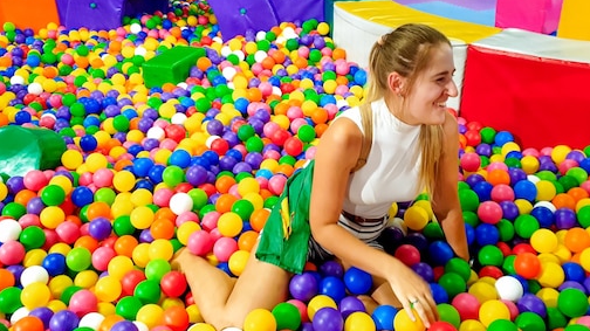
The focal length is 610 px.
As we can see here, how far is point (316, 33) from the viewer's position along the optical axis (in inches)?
123

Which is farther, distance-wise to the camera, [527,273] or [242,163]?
[242,163]

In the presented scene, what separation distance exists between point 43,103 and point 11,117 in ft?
0.77

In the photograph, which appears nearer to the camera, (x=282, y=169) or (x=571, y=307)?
(x=571, y=307)

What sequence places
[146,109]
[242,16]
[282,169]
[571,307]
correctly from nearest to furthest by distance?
[571,307]
[282,169]
[146,109]
[242,16]

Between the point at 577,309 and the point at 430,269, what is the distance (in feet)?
1.06

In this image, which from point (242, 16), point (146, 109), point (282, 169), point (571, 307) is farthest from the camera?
point (242, 16)

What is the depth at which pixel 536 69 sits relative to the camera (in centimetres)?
199

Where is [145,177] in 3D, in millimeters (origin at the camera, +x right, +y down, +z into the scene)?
(-479, 37, 1958)

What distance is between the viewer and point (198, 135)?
7.19 ft

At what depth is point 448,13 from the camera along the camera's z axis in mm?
3936

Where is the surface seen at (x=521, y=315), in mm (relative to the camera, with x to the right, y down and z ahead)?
(487, 322, 1296)

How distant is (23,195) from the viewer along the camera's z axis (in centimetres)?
179

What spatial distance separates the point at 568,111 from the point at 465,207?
633mm

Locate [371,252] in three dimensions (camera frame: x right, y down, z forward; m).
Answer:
(0.15, 0.17, 1.21)

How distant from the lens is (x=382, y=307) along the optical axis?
4.16ft

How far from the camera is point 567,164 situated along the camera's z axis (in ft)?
6.31

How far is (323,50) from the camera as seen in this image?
2922 millimetres

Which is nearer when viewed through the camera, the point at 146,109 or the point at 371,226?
the point at 371,226

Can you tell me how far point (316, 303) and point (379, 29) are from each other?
4.77 feet

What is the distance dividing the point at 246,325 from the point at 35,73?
2187mm

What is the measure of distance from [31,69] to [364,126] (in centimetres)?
235

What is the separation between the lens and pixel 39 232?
5.29ft
